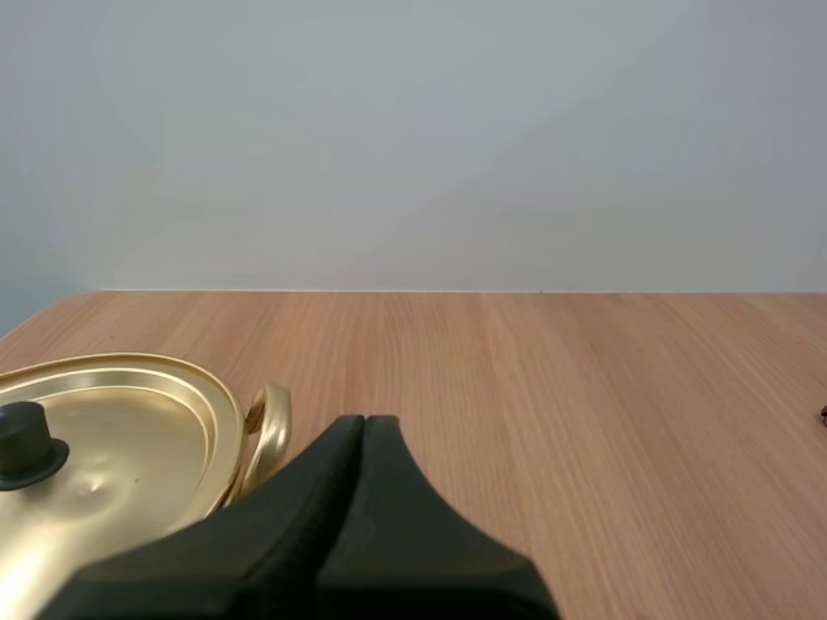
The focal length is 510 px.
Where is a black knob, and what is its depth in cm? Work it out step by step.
Location: (27, 443)
Endpoints: (34, 402), (34, 483)
Apparent size = 483 - 402 = 81 px
Actual size ≈ 3.2 cm
Depth = focal length × actual size / apparent size = 510 × 3.2 / 81 = 20.1 cm
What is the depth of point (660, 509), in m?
0.273
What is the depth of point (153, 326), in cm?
43.8
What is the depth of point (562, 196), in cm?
45.5
